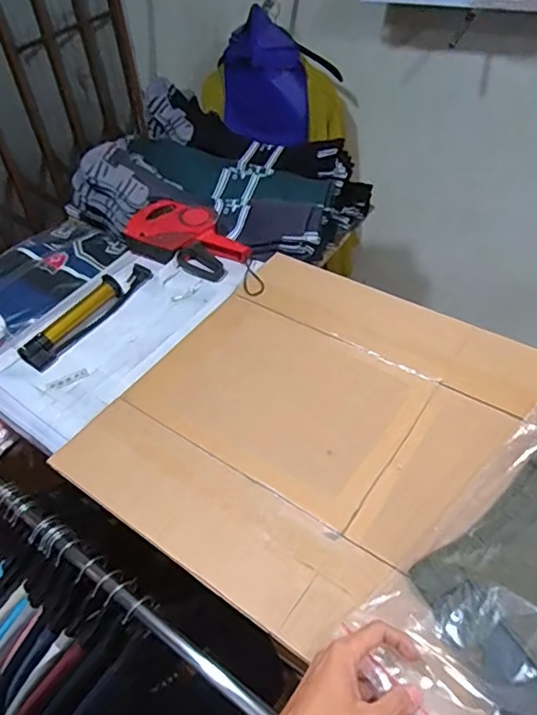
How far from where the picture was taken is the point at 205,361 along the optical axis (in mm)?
815

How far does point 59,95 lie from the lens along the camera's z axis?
2066 mm

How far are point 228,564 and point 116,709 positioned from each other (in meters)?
0.439

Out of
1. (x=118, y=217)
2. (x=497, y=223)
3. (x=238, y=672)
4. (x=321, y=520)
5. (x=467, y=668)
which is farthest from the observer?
(x=497, y=223)

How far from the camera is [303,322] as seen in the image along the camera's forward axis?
865 mm

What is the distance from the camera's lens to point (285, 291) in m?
0.892

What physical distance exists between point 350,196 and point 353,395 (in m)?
0.623

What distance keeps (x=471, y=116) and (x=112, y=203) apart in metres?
1.117

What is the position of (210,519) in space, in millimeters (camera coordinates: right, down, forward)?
(-65, 183, 636)

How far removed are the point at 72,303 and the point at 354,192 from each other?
25.28 inches

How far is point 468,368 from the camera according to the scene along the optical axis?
0.772 m

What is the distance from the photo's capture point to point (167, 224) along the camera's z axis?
0.985 m

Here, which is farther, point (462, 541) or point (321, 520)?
point (321, 520)

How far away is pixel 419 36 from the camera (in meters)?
1.515

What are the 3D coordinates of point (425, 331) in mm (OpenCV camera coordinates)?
(223, -37, 799)

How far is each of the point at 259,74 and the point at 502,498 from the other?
1.315 metres

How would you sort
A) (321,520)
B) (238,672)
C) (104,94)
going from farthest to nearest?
(104,94) → (238,672) → (321,520)

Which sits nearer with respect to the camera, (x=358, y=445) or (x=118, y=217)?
(x=358, y=445)

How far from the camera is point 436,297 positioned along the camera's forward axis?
77.14 inches

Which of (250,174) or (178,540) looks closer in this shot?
(178,540)

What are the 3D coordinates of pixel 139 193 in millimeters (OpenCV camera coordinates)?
(-252, -320, 1092)

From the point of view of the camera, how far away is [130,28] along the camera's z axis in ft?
6.579

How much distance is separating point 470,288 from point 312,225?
109.7 centimetres
